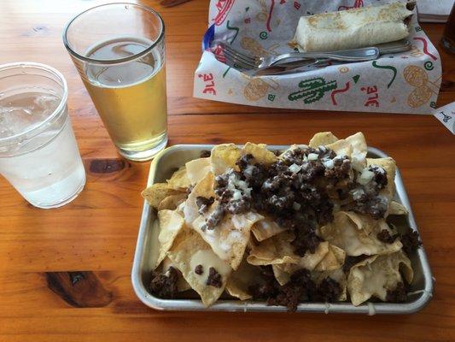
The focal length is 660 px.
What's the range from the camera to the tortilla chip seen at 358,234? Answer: The camera is separated from the tortilla chip seen at 358,234 by 506 millimeters.
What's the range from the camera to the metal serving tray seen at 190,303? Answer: The camera is separated from the metal serving tray seen at 190,303 by 489 millimeters.
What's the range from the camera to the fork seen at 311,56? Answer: The camera is separated from the fork seen at 311,56 by 684 millimeters.
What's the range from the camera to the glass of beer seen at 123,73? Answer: The camera is separated from the glass of beer seen at 123,73 by 537 millimeters.
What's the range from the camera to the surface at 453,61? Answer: The camera is separated from the surface at 453,61 by 713 millimeters.
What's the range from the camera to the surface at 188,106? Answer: The camera is separated from the surface at 188,106 by 681 millimeters.
